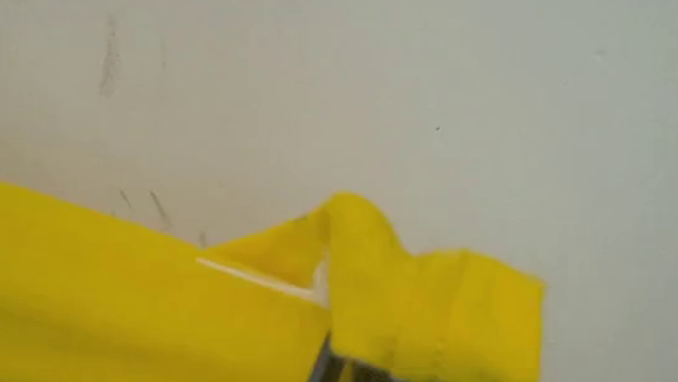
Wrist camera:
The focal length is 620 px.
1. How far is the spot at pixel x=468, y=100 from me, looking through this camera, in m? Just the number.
0.213
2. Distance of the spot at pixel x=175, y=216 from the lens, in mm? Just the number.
268
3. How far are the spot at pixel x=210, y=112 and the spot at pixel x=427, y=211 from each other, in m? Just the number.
0.091
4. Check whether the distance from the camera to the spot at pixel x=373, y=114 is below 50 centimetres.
Yes.
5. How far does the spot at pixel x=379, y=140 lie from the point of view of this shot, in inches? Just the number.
9.0
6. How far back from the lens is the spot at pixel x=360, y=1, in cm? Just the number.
21.6
